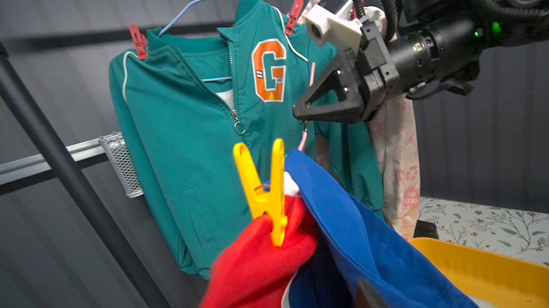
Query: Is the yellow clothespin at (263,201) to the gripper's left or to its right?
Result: The yellow clothespin at (263,201)? left.
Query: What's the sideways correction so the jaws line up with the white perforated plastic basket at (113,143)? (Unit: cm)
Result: Should be 30.3 centimetres to the left.
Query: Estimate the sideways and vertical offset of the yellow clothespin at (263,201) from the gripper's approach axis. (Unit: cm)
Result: It's 1.5 centimetres to the left and 2.0 centimetres up.
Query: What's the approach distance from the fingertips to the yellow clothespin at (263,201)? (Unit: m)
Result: 0.038 metres more.
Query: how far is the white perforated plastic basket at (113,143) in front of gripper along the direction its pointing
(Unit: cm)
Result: Roughly 27.1 centimetres ahead of the tips.
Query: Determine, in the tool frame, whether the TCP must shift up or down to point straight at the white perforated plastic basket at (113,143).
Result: Shift down.
